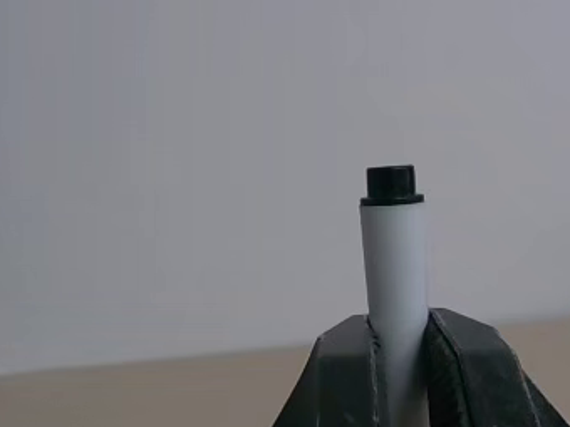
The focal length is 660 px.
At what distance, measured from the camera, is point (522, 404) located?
0.07 metres

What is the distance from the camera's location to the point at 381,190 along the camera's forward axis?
9.5 cm

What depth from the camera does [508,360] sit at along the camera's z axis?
75 mm

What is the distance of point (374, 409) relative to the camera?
69 mm

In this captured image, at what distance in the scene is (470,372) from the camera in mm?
73

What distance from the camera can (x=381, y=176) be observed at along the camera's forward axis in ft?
0.31

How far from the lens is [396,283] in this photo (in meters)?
0.09

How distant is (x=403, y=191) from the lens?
9.4cm
